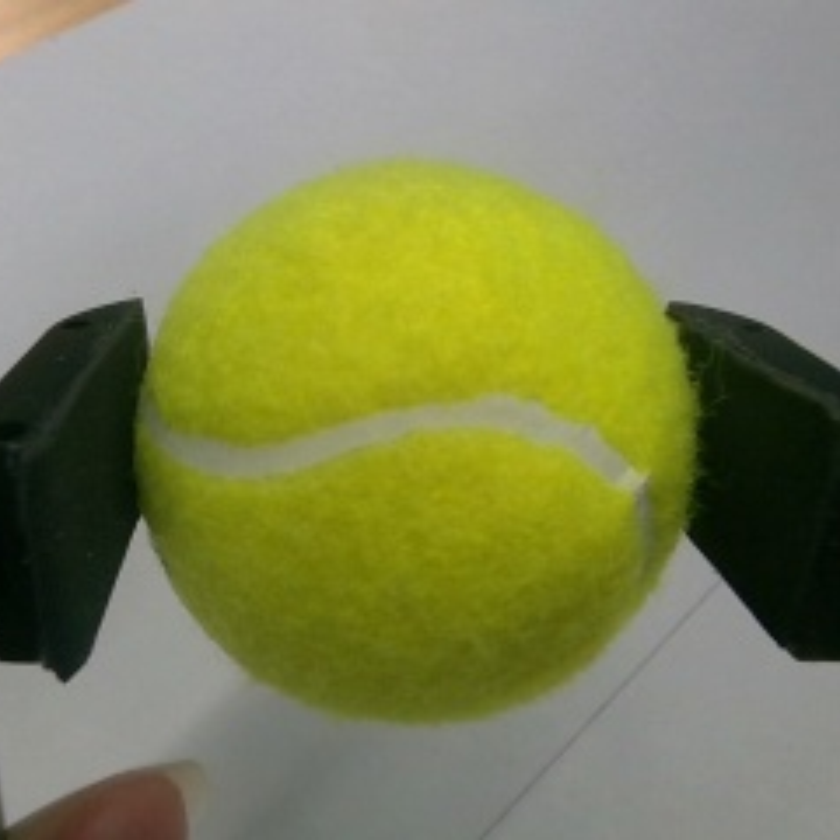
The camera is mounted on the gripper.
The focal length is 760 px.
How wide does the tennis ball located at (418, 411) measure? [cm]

about 6.8 cm

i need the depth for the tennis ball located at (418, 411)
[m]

about 0.080 m

